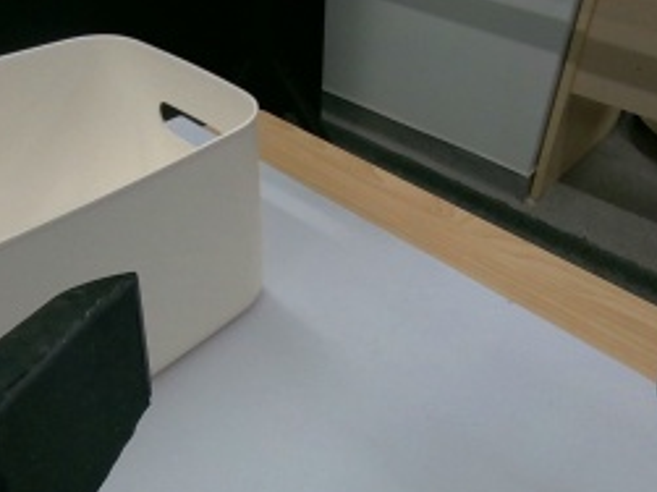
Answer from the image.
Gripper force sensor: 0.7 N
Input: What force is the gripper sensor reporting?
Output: The gripper force sensor reports 0.7 N.
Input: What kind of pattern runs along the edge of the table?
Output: The table's edge has a light wood-grain pattern.
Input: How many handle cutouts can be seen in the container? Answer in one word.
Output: One
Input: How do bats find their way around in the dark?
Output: Many bats use echolocation, making high-pitched calls and listening for the echoes.
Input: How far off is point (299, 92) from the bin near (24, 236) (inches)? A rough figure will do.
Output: The straight-line distance between the bin near (24, 236) and point (299, 92) is 55 inches.
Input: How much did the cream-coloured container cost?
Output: I can't tell its price from the photo.
